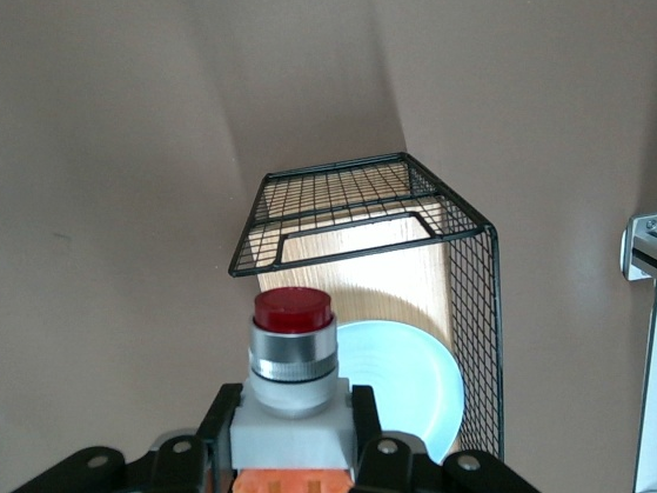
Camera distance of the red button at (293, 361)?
Depth: 13.1 cm.
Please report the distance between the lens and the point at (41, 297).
That's 53.3 cm.
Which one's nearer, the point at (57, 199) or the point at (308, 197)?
Should be the point at (308, 197).
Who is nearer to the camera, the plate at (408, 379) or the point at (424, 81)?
The plate at (408, 379) is closest.
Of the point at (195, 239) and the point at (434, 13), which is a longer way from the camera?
The point at (195, 239) is farther.
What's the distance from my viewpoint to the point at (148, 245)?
51.6 cm, roughly.
